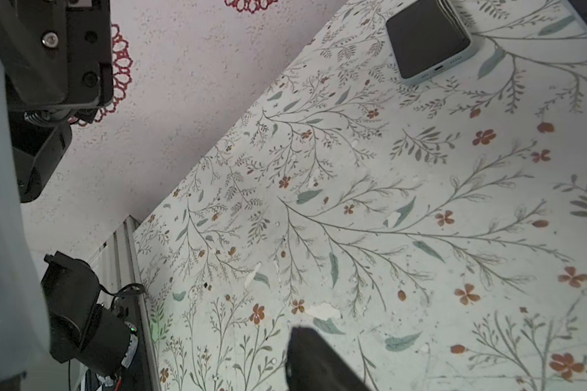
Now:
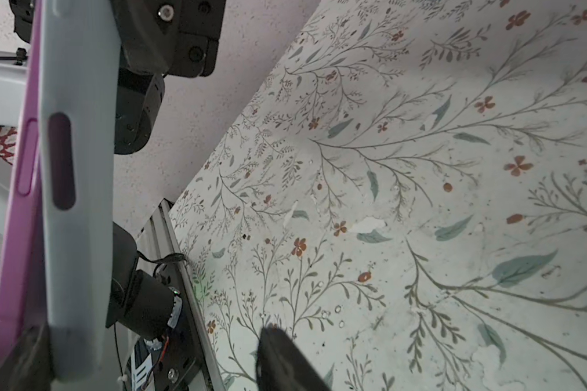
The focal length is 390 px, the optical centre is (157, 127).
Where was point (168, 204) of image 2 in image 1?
[133, 223]
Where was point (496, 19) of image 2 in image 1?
[465, 129]
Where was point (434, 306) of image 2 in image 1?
out of view
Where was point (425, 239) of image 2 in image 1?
[375, 344]
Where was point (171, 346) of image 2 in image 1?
[123, 387]
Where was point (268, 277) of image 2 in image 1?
[225, 338]
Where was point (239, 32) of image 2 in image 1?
[223, 63]
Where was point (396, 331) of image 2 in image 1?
out of view
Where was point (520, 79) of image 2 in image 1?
[479, 203]
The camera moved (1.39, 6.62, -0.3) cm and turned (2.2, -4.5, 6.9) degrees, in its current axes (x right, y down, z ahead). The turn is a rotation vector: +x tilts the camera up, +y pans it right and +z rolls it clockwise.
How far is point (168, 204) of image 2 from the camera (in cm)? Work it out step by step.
In image 1: (133, 223)
Lens distortion: small, but non-square pixels can throw off triangulation
Depth ~ 77.1 cm
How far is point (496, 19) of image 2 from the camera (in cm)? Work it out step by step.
In image 1: (465, 129)
Lens distortion: small, but non-square pixels can throw off triangulation
Depth ~ 33.2 cm
